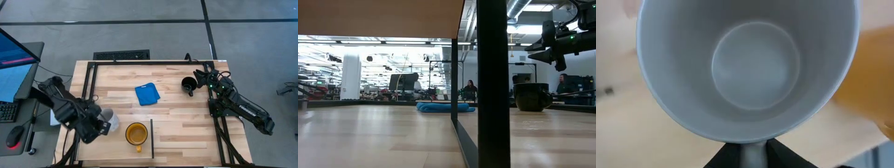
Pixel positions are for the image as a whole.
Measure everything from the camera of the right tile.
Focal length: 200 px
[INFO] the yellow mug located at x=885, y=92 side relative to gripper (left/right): Right.
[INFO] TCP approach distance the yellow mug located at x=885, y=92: 2 in.
